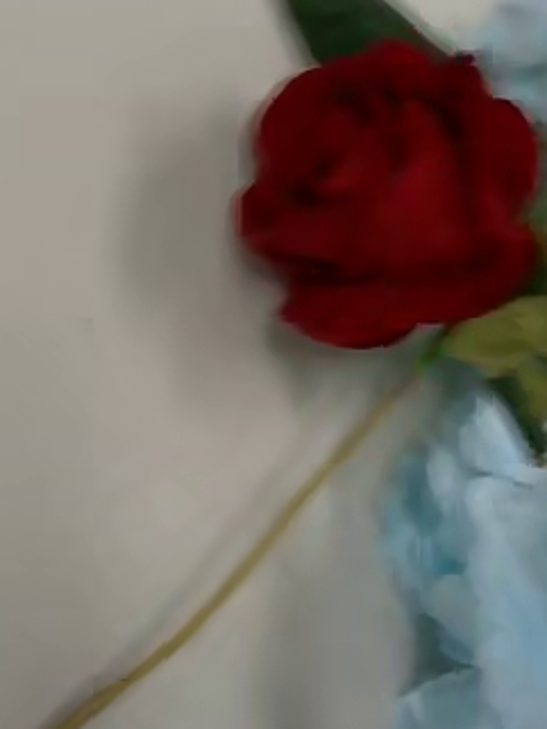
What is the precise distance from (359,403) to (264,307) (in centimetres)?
4.6

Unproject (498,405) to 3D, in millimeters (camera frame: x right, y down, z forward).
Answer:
(65, 11, 265)

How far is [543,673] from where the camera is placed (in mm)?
240

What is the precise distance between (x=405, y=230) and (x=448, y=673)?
5.93 inches

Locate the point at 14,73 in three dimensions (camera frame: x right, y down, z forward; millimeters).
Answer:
(-66, -75, 221)

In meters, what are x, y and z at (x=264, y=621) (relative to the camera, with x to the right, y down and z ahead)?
(-0.003, 0.071, 0.250)

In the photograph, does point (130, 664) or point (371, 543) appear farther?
point (371, 543)

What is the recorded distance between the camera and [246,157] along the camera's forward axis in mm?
267

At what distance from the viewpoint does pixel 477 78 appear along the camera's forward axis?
0.232 m

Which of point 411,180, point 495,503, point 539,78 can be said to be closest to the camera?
point 411,180

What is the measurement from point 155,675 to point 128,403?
69mm

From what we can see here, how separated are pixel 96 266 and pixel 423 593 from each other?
137 mm

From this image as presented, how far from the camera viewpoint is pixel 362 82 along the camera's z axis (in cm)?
23.4

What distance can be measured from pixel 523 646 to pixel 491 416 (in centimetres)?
6.2

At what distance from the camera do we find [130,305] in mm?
235

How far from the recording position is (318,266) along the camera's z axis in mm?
239

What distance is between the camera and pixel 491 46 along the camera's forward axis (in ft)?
0.990

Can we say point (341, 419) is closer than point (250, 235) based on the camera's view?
No

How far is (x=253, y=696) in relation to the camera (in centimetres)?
24.5

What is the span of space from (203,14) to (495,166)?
102 mm

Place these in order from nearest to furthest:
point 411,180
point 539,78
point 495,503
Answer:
1. point 411,180
2. point 495,503
3. point 539,78

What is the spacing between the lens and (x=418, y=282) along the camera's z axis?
0.229 meters
